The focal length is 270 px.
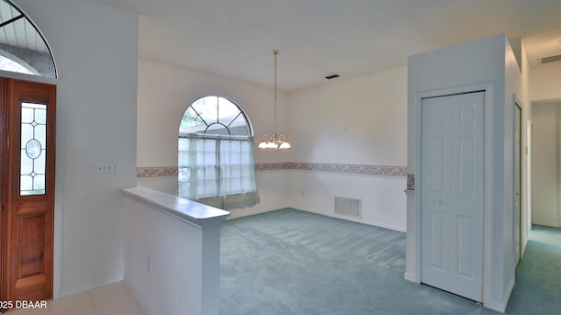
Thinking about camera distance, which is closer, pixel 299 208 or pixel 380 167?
pixel 380 167

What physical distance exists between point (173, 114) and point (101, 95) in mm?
2015

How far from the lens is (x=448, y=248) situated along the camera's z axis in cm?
274

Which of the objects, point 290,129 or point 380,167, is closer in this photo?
point 380,167

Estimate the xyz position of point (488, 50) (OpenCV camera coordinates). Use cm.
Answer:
(191, -99, 248)

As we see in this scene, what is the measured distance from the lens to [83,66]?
2.63m

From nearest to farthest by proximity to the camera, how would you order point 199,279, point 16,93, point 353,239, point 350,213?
point 199,279
point 16,93
point 353,239
point 350,213

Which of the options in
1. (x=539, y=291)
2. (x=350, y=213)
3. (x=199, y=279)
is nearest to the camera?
(x=199, y=279)

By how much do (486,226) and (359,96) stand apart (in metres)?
3.48

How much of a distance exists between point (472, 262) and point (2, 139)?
437 centimetres

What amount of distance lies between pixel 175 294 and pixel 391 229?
4.11 meters

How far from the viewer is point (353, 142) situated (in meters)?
5.55

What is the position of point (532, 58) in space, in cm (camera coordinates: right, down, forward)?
(389, -153, 417)

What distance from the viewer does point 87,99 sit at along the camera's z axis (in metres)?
2.66

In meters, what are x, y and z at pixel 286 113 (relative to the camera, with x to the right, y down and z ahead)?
(0.14, -1.13, 6.89)

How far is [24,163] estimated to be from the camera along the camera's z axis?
2380 mm

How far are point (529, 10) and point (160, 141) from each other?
5.18 meters

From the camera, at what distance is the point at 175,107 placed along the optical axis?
15.7ft

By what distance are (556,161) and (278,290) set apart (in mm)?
5849

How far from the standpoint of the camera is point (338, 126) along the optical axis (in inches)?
230

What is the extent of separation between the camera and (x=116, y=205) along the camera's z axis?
9.31 feet

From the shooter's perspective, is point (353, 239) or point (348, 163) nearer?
point (353, 239)

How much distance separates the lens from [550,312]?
2402mm
